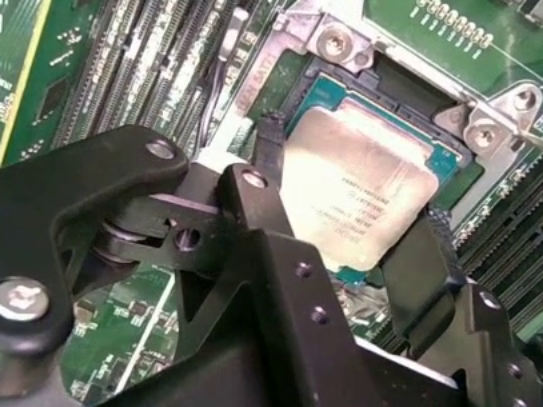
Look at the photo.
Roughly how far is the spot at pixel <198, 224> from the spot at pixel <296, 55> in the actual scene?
It comes to 5.7 centimetres.
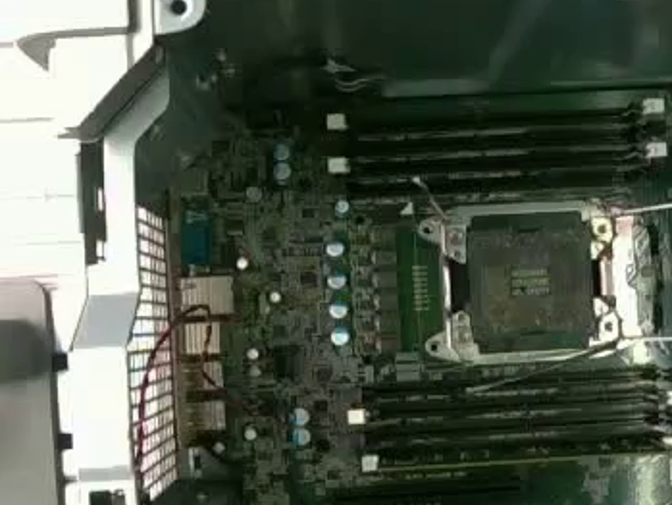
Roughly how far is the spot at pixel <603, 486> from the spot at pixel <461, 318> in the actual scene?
It comes to 10.5 centimetres.
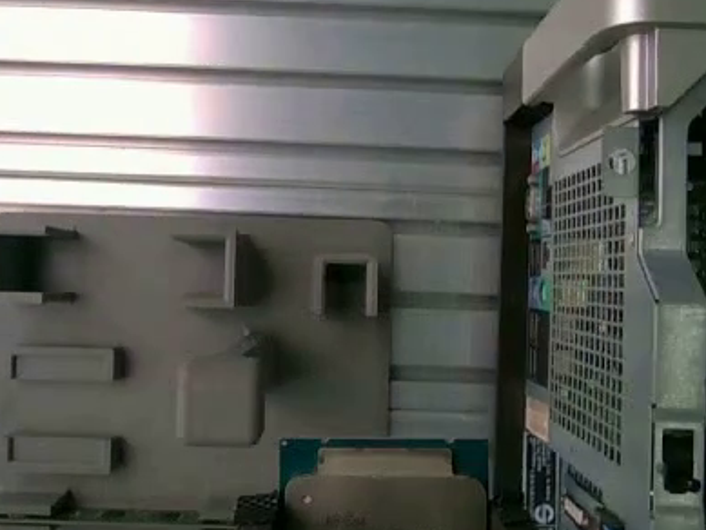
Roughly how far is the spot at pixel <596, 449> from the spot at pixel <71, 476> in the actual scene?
It comes to 26.8 centimetres.
